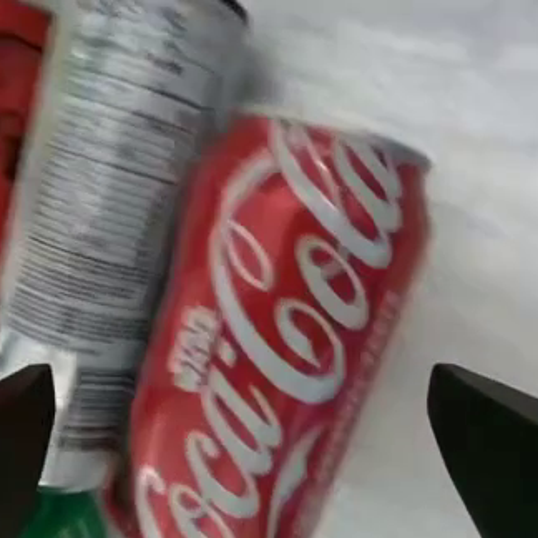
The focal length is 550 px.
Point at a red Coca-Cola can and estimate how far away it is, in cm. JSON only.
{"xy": [306, 229], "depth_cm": 11.7}
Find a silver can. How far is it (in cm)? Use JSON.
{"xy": [146, 57], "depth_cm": 14.0}
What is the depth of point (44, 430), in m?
0.09
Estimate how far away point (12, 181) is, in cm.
17.2
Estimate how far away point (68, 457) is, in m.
0.17
